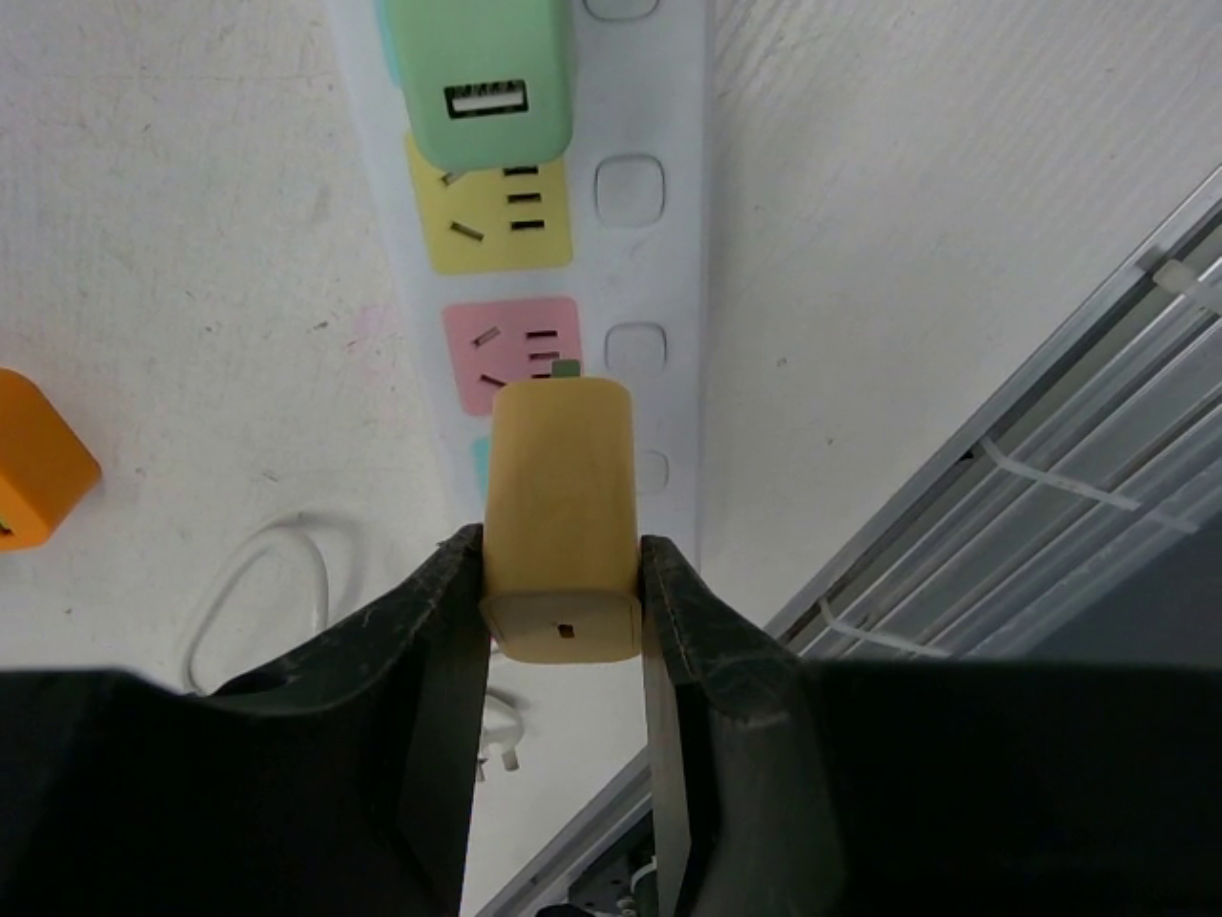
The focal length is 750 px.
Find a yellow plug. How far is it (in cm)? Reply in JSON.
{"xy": [562, 553], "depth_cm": 12.6}
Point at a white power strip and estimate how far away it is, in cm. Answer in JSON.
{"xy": [621, 306], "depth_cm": 18.8}
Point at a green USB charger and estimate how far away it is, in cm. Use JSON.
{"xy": [482, 62], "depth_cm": 11.1}
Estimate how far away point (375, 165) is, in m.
0.165
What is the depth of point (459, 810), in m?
0.116
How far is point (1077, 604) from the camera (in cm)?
31.1
